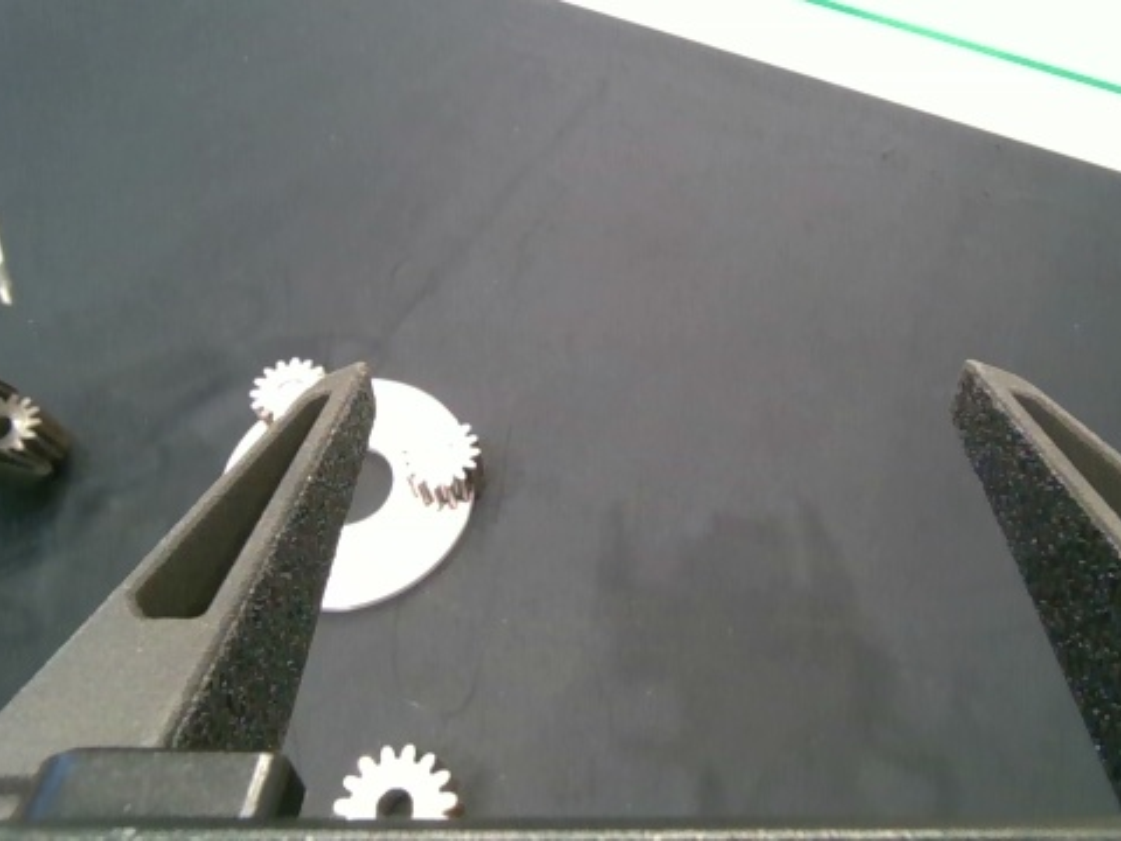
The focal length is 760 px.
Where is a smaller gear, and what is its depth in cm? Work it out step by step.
Position in the image: (440, 466)
Opposite edges: (407, 479), (479, 459)
Size in pixels = sqrt((479 - 407)**2 + (479 - 459)**2) = 75 px
Physical size ~ 4.0 cm
Distance = focal length * physical size / size in pixels = 760 * 4.0 / 75 = 40.5 cm
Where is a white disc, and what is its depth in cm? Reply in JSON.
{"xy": [393, 547], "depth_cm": 40.3}
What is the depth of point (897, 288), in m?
0.521
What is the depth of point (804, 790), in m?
0.351
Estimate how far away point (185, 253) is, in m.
0.525
